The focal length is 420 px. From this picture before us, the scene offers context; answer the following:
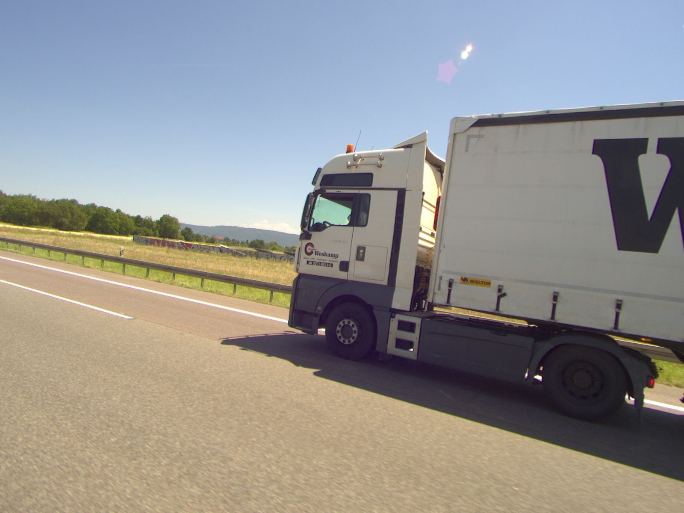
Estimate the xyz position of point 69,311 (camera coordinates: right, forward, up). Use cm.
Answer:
(-553, 848, -107)

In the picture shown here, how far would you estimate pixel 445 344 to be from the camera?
21.3 feet

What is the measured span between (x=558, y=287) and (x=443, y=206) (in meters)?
2.03

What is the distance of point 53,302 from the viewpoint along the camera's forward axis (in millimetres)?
9208

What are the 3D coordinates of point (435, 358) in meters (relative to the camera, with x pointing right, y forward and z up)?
(1.46, 6.53, -1.51)

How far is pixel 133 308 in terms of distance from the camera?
1005 cm

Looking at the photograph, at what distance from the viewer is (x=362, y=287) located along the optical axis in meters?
7.35

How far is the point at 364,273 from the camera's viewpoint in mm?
7357

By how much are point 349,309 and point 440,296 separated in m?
1.63

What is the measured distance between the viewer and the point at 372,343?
7.14 meters

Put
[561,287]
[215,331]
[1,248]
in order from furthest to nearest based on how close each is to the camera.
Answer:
1. [1,248]
2. [215,331]
3. [561,287]

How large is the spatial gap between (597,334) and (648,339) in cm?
59

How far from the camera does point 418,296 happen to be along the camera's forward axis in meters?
6.74

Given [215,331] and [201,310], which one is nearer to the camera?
[215,331]

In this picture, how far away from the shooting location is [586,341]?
6.13 meters

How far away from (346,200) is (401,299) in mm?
1875

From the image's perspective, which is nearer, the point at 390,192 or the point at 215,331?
the point at 390,192

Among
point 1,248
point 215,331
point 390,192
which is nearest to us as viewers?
point 390,192

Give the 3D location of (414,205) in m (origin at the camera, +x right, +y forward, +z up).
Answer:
(1.20, 7.03, 0.81)

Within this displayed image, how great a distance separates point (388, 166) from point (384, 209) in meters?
0.71

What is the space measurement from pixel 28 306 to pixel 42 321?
62.1 inches

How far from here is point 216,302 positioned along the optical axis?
1401cm

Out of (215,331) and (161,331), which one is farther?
(215,331)
